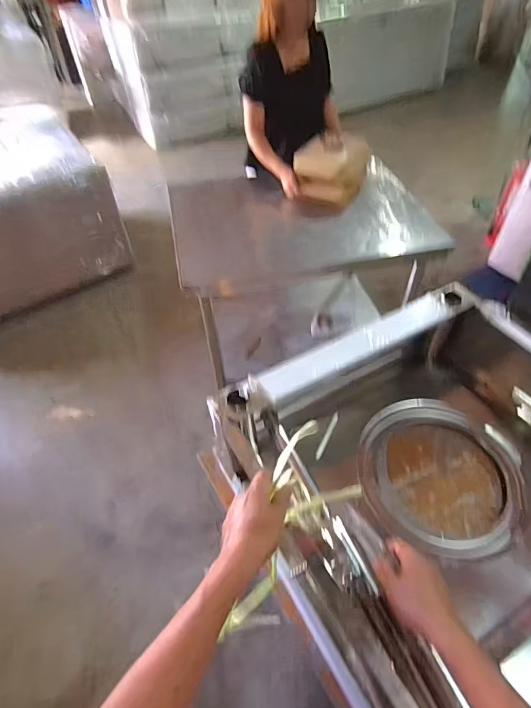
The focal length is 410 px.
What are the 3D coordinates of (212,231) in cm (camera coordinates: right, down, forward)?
(-25.4, -59.2, 201.1)

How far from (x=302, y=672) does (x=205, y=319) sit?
1.216 meters

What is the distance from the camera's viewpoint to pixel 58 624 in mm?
1405

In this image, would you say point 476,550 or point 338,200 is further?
point 338,200

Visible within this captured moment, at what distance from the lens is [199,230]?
1.991 metres

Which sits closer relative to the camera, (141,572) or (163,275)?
(141,572)

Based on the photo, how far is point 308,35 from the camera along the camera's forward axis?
163.7 centimetres

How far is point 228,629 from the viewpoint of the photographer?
639 mm

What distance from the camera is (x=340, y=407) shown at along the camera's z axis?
1.057 metres

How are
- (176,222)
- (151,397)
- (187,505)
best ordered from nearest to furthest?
(187,505)
(176,222)
(151,397)

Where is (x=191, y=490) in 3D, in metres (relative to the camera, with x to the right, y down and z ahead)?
(-0.303, 0.565, 1.696)

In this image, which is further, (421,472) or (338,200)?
(338,200)

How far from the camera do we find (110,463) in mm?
1778

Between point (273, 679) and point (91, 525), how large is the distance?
85.8 cm

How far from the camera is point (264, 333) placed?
2281mm

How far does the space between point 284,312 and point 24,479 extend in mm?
1457

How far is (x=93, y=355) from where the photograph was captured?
2.476m

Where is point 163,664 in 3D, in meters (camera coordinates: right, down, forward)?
(-0.096, 0.295, 0.386)

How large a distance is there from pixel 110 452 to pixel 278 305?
3.684 feet

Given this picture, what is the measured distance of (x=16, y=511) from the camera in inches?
65.57

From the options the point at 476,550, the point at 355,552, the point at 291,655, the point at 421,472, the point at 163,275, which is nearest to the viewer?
the point at 355,552

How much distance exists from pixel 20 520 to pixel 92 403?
64.3 centimetres
